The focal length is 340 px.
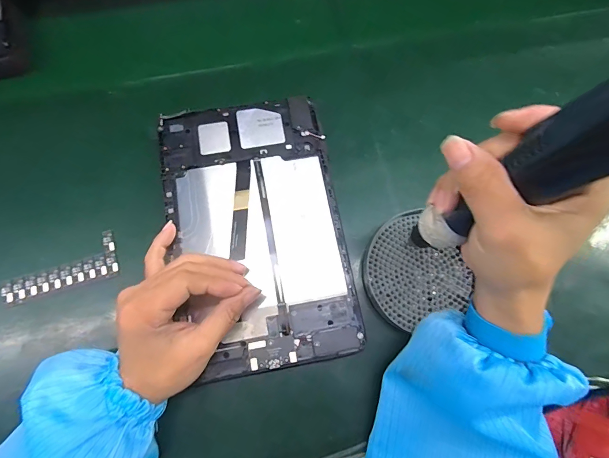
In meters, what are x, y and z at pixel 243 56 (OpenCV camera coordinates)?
(-0.068, -0.193, 0.383)

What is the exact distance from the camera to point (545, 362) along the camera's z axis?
21.3cm

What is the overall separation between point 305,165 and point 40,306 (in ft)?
0.876

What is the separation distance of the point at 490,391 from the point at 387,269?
5.29 inches

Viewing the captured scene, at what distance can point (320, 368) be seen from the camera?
0.300 metres

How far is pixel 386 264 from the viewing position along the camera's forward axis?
0.317 m

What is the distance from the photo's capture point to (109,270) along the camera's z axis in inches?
12.28

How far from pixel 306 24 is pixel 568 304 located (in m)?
0.409

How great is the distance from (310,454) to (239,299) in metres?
0.145

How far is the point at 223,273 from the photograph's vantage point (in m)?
0.257

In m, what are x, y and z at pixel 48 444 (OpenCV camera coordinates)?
(-0.157, 0.133, 0.213)

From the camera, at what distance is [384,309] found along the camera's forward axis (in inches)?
12.03

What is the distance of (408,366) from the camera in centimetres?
25.0

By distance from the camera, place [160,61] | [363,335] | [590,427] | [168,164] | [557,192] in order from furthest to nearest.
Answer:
[590,427]
[160,61]
[168,164]
[363,335]
[557,192]

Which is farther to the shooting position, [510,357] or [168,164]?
[168,164]

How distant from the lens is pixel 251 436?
0.289m

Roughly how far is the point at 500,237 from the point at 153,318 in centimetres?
21.1

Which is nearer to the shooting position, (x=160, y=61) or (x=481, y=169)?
(x=481, y=169)

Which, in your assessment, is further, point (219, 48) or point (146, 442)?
point (219, 48)

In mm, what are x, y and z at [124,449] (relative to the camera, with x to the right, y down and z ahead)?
(-118, 145, 227)

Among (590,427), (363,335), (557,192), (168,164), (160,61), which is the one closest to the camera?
(557,192)

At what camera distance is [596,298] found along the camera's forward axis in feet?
1.071

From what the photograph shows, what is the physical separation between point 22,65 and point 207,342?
36.7 centimetres
